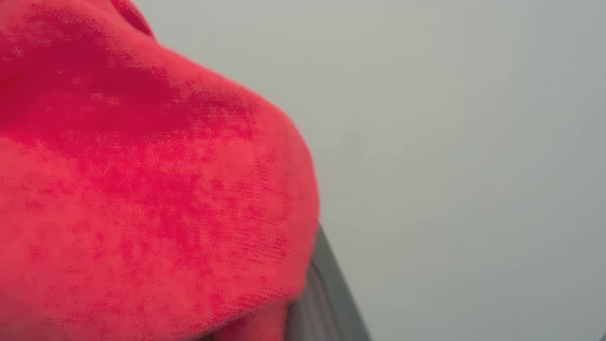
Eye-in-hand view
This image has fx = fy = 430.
Based on this photo, what's the distance between the surface at (351, 118) and the surface at (588, 27)? Answer in inches. No need to be exact.
Answer: 12 inches
Between the surface at (154, 5) and the surface at (508, 217), what's the distance? Answer in inches. No need to be exact.
Answer: 24 inches
Please tell me whether the surface at (451, 254) or the surface at (588, 27) is farther from the camera.
Answer: the surface at (451, 254)
what is distance of the surface at (508, 217) to the camera
Answer in inches. No need to be exact.
Answer: 24 inches
What distance is the surface at (154, 5) from the camera at? Answer in inches. No need to be exact.
Answer: 26 inches
In the actual world, the surface at (451, 254) is how far from the surface at (483, 78)? Answer in inches. No need to be exact.
Answer: 10 inches
Work out how far the surface at (483, 78) is from the camera's viewpoint. Answer in inches. No need to be exact.
Answer: 22 inches
